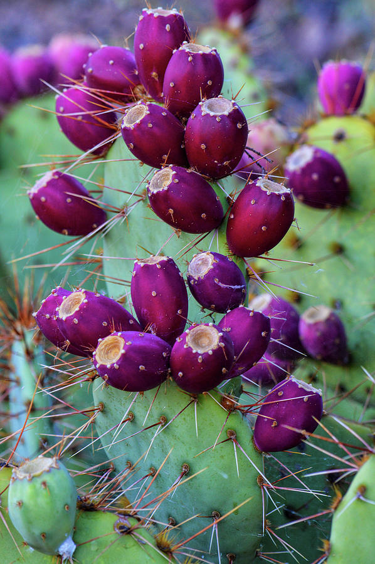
- Order the green unripe fruit located at (43,506) and the purple cactus fruit located at (157,46) by distance to the camera: which is closest?
- the green unripe fruit
- How much further from the camera does point (82,119) appear to be than point (238,287) in cm?
- 8.2 centimetres
- Give the depth of point (179,174) relative to the camera. I need it in cm.
- 51.7 centimetres
